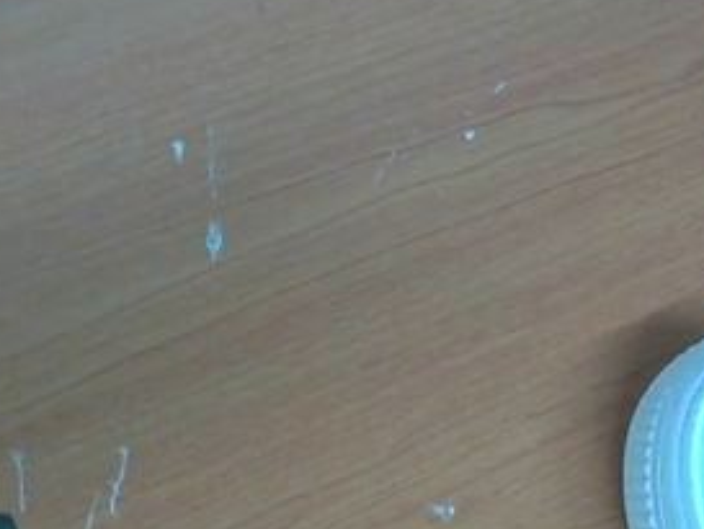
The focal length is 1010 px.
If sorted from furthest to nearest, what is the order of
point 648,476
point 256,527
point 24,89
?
point 24,89
point 256,527
point 648,476

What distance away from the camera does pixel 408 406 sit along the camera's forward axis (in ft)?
1.113

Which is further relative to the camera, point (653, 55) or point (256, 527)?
point (653, 55)

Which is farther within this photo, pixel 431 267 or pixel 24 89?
pixel 24 89

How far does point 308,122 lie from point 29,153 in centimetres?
9.9

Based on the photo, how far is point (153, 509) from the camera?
329 millimetres

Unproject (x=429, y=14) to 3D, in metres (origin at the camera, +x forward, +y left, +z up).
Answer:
(0.397, -0.031, 0.100)

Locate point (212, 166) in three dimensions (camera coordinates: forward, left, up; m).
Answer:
(0.373, 0.049, 0.036)

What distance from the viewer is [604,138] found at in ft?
1.231

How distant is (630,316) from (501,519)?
8.4cm

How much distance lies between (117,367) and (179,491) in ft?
0.153

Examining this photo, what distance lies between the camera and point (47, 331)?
0.351 m

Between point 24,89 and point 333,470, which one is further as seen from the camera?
point 24,89

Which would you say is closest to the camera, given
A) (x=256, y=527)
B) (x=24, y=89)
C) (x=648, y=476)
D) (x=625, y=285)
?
(x=648, y=476)

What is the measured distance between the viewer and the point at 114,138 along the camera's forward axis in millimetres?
378

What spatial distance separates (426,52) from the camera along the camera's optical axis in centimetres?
39.0

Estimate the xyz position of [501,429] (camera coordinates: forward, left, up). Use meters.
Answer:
(0.336, -0.050, -0.055)

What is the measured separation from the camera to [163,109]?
382 millimetres

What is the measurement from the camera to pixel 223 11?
1.307 ft

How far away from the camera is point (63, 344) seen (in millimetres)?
350

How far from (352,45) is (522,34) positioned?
0.221ft

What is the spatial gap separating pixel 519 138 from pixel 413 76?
0.048m

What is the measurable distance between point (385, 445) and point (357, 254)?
68 millimetres
